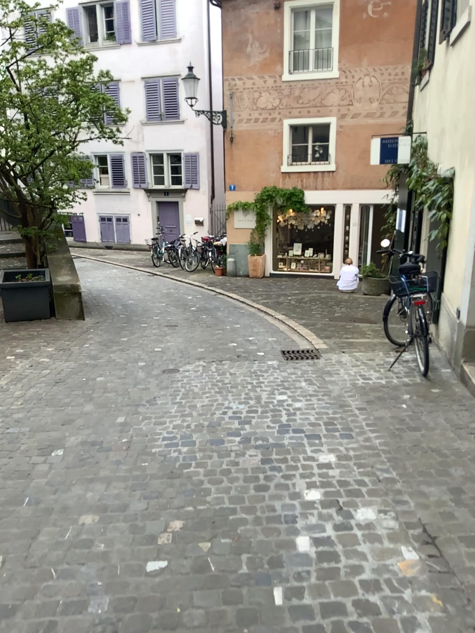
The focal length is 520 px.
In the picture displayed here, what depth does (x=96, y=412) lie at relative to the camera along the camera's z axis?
4.07 m

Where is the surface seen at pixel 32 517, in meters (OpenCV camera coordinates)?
(-1.05, 1.07, 2.69)

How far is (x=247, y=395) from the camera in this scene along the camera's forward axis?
14.4 ft

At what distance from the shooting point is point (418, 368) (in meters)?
4.97

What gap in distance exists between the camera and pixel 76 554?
2379 millimetres

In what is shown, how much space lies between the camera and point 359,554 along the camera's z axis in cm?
230

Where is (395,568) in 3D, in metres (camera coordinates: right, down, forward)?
(0.67, 1.09, 2.19)

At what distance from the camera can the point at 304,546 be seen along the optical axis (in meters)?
2.37

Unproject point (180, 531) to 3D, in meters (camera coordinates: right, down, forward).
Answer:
(-0.27, 1.07, 2.52)

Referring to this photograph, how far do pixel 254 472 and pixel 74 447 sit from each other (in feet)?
4.11

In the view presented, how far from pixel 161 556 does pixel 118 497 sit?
60cm

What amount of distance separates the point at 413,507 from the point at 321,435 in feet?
3.24

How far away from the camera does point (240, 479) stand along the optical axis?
3002mm

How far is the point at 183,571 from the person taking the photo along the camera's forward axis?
2.24 metres

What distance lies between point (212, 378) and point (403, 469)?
86.3 inches

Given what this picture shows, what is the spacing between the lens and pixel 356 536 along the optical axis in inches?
95.3
